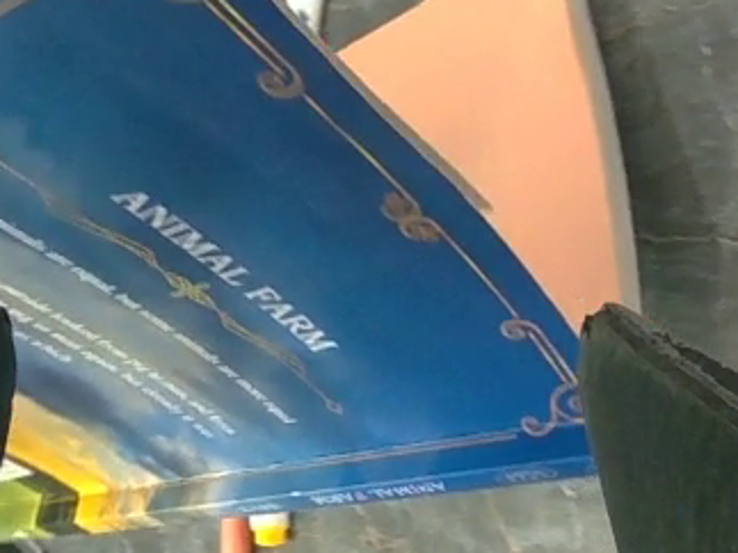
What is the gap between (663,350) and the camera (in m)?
0.124

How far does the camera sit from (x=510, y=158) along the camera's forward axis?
246 millimetres

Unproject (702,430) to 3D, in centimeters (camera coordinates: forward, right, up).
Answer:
(10.7, 3.5, -1.6)

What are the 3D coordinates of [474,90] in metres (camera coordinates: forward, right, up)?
(0.259, 0.027, 0.049)

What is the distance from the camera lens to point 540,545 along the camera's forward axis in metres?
0.258

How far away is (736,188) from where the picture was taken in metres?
0.218

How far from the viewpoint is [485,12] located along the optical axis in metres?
0.258

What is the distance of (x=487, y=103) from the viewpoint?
254 millimetres

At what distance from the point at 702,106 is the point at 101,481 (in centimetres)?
16.8

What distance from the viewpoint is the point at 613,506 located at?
5.42 inches

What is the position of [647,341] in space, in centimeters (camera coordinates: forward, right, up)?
(12.9, 3.5, -0.8)

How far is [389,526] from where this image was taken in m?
0.304

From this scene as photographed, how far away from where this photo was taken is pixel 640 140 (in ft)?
0.779
